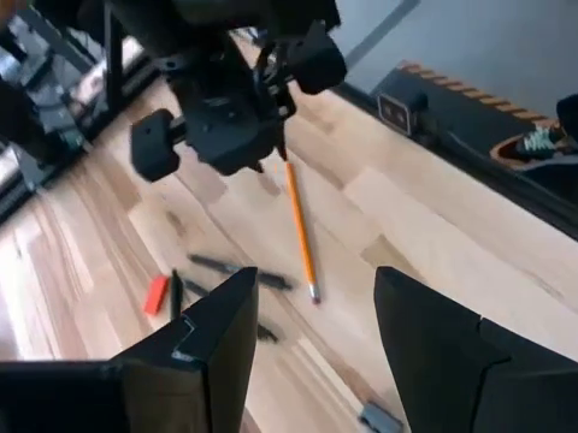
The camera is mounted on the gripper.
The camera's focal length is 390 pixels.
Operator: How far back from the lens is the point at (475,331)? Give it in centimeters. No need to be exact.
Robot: 7 cm
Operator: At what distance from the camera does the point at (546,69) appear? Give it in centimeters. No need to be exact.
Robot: 131 cm
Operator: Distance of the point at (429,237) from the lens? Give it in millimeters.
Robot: 377 mm
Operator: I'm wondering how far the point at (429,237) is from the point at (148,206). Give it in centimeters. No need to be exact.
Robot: 37 cm
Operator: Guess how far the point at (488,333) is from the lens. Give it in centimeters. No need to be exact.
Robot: 7 cm
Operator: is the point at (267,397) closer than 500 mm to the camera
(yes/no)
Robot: yes
